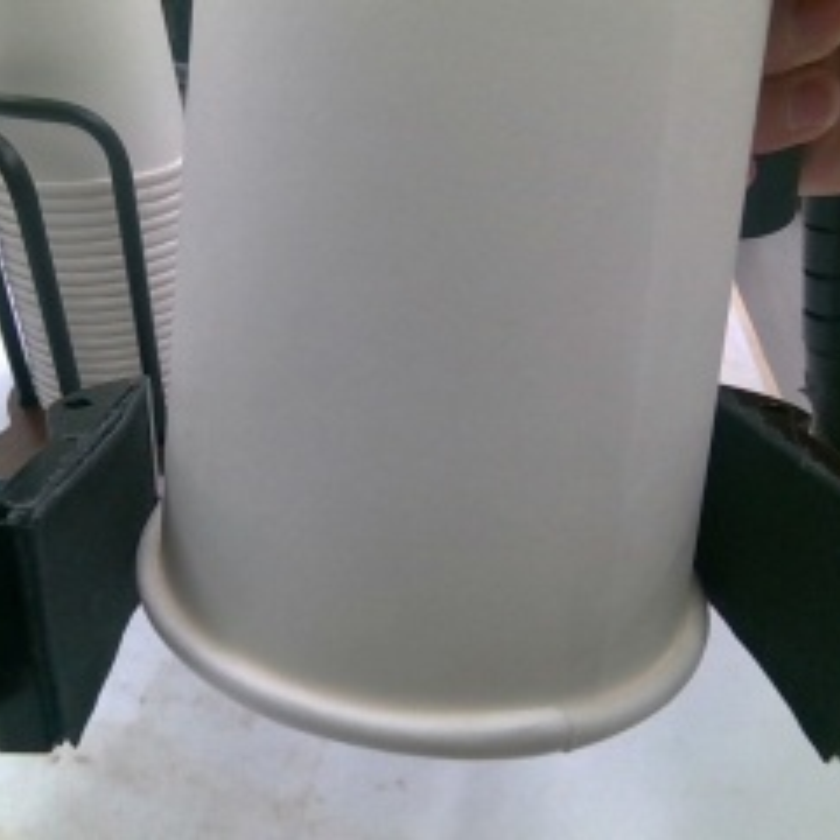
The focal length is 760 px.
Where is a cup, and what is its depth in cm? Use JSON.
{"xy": [442, 351], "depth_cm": 6.7}
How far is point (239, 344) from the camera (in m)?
0.074
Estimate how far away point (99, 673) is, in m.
0.085
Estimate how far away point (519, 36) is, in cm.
6.1
